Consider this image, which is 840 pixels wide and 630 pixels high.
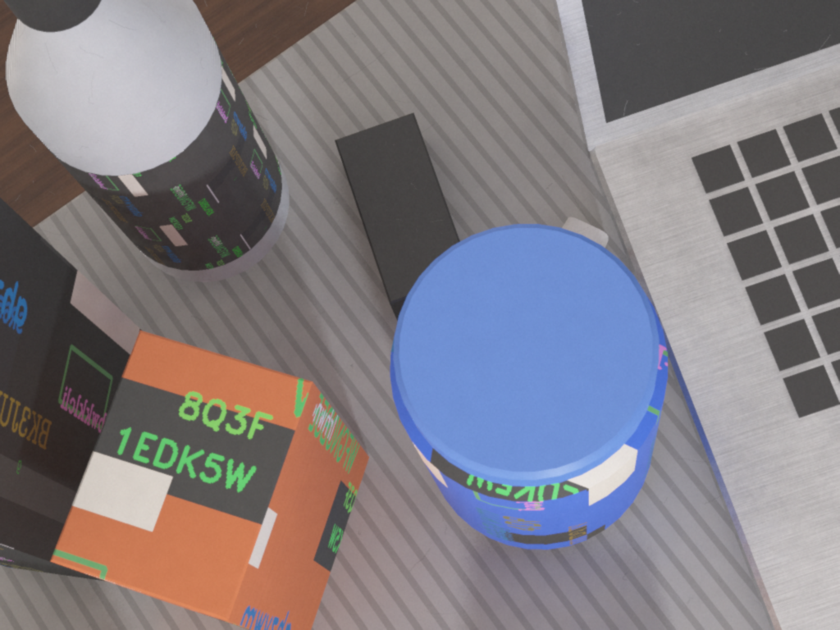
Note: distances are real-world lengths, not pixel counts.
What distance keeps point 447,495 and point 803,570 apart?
0.133 metres

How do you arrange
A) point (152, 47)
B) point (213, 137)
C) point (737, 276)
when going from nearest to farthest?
point (152, 47)
point (213, 137)
point (737, 276)

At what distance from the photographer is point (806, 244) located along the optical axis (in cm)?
55.3

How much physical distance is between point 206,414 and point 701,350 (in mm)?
201

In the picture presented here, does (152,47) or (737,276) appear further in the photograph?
(737,276)

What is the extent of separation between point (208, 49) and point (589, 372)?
6.48 inches

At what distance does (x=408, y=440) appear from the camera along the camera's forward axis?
56.2 cm

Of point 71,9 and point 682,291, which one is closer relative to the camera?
point 71,9

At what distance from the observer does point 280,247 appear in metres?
0.591

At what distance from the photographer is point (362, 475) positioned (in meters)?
0.557

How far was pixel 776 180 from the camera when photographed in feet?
1.843

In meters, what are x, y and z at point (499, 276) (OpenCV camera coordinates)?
(0.024, -0.012, 0.435)

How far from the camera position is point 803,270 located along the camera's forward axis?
55.0 centimetres

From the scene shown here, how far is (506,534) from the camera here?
0.511 m

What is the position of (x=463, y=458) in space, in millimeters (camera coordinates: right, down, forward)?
(13, 42, 421)

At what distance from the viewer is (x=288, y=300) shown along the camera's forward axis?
22.99 inches

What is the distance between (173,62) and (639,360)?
17.3 centimetres
